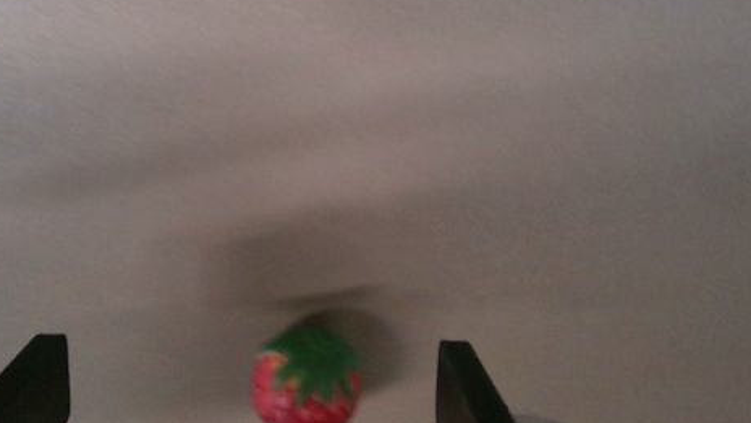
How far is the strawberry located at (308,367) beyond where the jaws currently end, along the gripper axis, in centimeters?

1.1cm

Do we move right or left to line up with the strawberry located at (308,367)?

right

